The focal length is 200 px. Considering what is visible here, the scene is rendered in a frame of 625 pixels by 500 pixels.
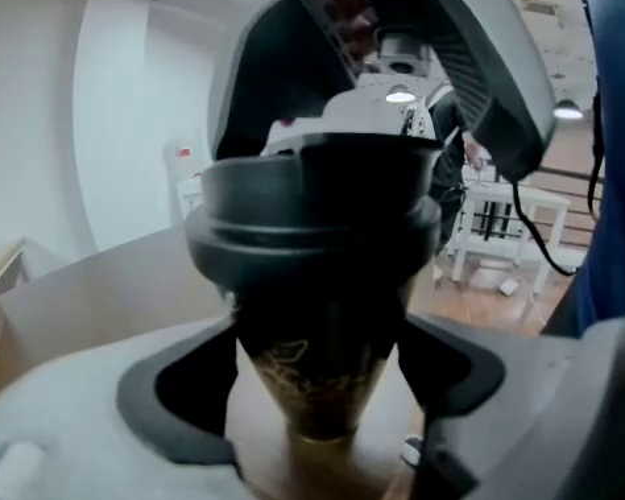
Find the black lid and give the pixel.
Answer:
[313,223]

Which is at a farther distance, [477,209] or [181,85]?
[477,209]

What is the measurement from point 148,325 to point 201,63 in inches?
91.19

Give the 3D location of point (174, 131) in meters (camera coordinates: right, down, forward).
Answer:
(-1.249, -1.029, 1.352)

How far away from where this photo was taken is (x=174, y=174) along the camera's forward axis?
4.691 ft

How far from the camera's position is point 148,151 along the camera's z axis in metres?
1.232

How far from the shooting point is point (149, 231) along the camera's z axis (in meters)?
1.305

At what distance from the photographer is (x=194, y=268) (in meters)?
0.368

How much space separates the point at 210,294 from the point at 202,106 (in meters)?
2.076

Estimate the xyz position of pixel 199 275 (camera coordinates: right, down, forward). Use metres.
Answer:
(-0.211, 0.052, 0.345)

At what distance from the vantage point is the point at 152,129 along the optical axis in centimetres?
119.3

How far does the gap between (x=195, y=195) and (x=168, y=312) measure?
1533 millimetres

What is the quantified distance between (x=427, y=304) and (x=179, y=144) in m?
1.853

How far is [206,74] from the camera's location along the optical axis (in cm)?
134.3

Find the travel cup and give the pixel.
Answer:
(321, 346)

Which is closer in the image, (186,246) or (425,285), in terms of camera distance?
(425,285)

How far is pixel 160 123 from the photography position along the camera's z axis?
48.20 inches

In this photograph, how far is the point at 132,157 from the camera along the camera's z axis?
3.349 feet

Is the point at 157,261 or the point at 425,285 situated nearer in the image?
the point at 425,285
